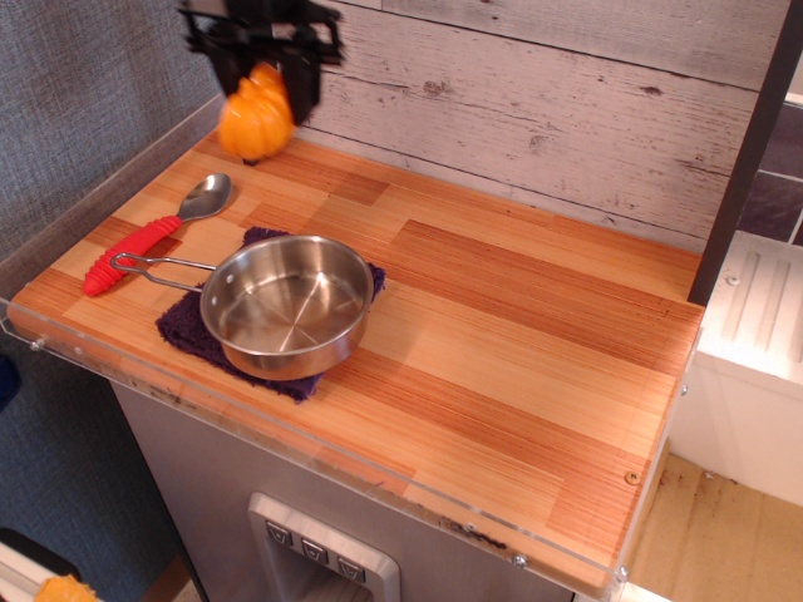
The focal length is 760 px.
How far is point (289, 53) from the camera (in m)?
0.431
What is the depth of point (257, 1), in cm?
41.9
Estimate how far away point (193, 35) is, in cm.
46.0
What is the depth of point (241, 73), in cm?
46.7
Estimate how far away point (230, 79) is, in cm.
45.8
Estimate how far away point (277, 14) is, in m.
0.430
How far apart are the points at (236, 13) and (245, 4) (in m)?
0.009
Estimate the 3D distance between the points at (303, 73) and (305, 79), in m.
0.004
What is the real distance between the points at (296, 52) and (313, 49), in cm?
1.1
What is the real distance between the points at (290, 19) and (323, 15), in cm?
1.8
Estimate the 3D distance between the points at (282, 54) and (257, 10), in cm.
2.6
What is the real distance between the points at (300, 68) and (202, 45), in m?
0.070
